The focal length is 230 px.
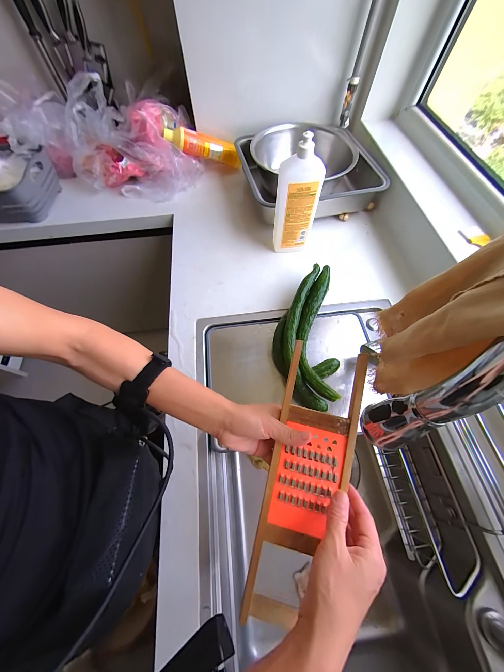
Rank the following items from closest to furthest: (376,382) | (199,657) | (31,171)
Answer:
1. (199,657)
2. (376,382)
3. (31,171)

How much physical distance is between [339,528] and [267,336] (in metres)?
0.341

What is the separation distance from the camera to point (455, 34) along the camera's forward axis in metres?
0.540

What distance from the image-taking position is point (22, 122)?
617 mm

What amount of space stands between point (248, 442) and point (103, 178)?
879 mm

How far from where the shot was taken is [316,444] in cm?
29.3

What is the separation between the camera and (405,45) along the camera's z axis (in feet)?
1.946

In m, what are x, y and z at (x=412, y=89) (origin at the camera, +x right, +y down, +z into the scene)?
(0.436, -0.670, 0.622)

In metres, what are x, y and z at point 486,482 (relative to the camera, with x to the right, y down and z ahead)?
(0.382, 0.240, 0.374)

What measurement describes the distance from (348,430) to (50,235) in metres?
0.959

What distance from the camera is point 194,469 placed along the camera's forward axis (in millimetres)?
393

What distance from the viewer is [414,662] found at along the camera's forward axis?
1.282 ft

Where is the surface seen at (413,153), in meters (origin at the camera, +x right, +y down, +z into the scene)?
(0.551, -0.621, 0.778)

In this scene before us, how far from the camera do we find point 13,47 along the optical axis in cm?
74.9

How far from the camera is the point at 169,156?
2.144 ft

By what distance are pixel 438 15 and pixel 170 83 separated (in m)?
0.722

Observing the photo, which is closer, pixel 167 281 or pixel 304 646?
pixel 304 646

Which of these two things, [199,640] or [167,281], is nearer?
[199,640]

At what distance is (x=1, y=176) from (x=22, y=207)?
12.0cm

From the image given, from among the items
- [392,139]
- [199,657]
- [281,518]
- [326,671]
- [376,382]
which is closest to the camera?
[326,671]

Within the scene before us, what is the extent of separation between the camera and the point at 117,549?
0.255 metres

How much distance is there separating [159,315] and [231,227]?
62.6 cm

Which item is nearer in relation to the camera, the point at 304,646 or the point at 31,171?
the point at 304,646
